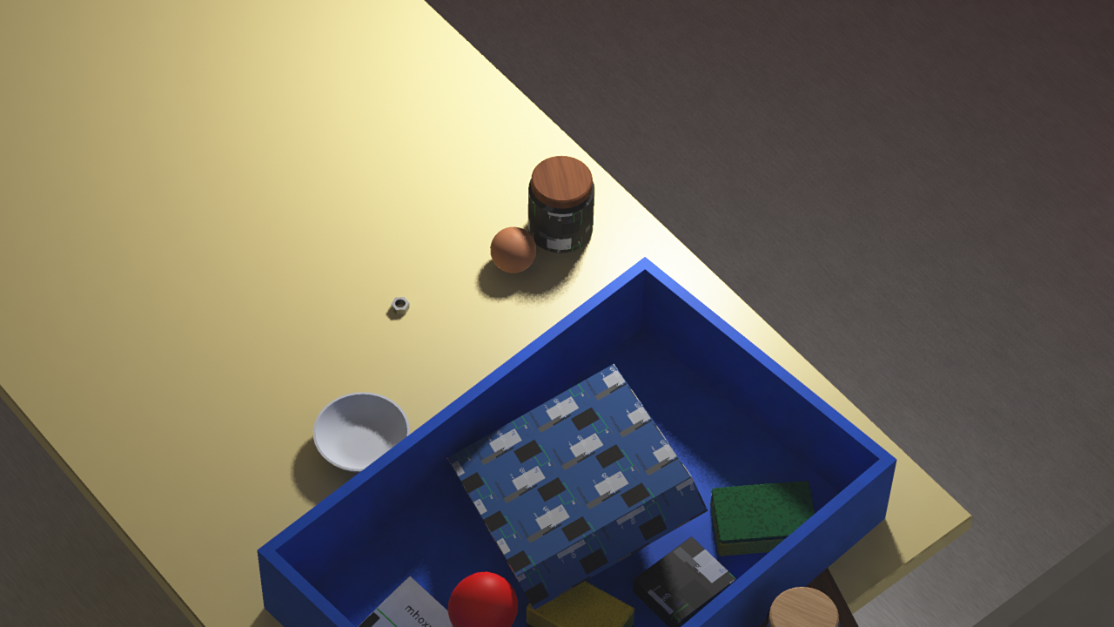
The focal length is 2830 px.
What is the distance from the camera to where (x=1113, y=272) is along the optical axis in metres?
4.56

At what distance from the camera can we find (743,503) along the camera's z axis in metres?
3.24

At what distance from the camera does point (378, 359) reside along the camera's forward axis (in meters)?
3.40

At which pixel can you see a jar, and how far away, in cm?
(560,204), 343.0 cm

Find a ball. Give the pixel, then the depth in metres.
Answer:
(513, 250), 3.443 metres

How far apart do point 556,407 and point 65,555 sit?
1227 mm

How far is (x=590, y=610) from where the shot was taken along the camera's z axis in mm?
3144

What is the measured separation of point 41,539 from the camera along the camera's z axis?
13.829ft

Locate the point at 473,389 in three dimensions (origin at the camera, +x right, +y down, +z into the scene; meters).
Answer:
(-0.096, 0.087, 3.229)

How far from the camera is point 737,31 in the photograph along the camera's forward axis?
486.9 cm

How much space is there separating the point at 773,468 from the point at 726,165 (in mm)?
1437

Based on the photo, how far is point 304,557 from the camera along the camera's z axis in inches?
124.16

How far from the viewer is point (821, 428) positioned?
3241 millimetres

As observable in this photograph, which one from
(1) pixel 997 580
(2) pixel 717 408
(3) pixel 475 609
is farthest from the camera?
(1) pixel 997 580

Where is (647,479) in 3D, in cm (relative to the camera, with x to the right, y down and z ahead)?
(9.9, 18.2, 311.0)

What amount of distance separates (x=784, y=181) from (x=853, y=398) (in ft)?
1.47

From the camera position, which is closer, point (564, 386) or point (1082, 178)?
point (564, 386)

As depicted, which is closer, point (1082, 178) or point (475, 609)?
point (475, 609)

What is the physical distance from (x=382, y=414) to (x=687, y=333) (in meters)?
0.37
